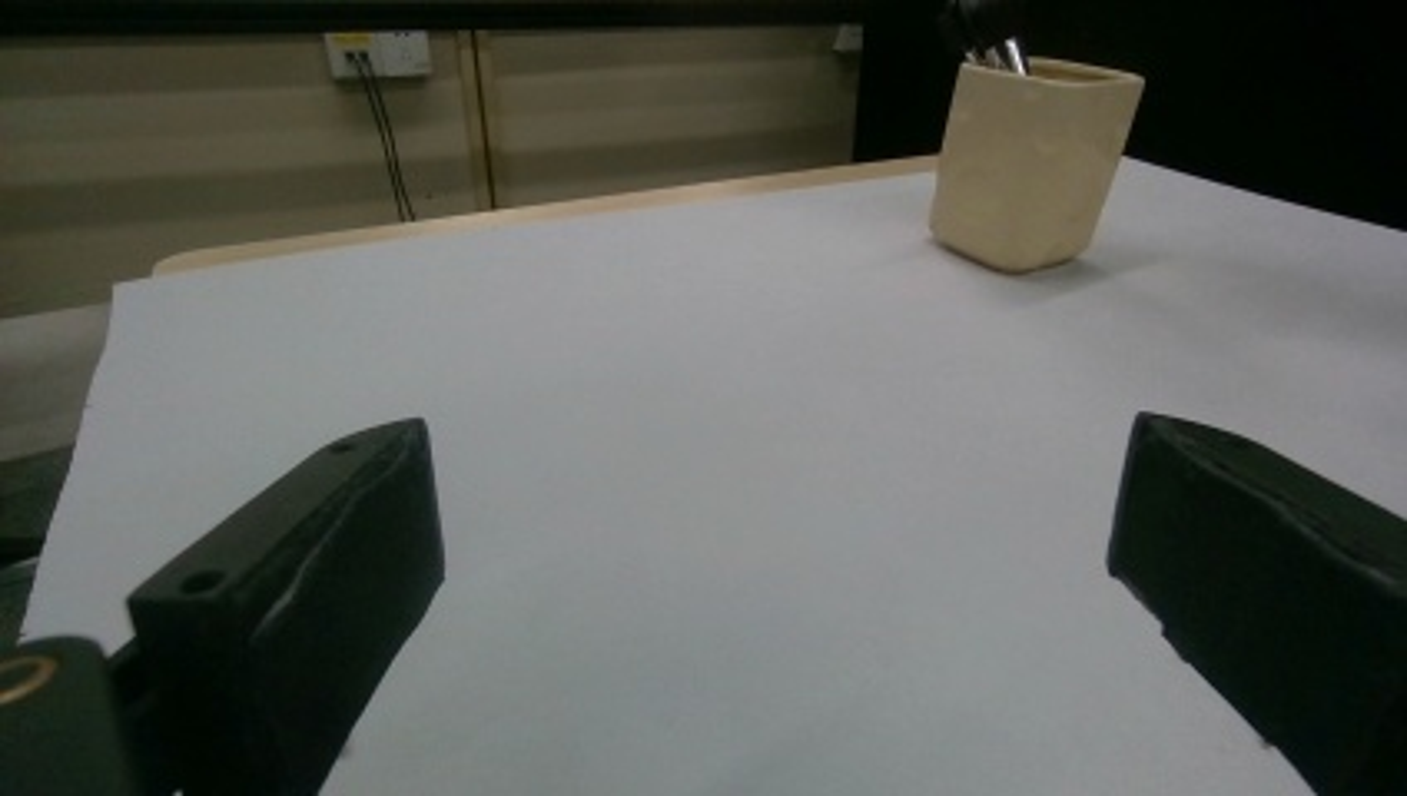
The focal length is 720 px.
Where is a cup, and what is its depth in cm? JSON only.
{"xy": [1033, 157], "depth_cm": 39.1}
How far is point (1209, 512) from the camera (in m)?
0.082
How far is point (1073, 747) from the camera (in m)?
0.181
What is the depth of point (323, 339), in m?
0.337
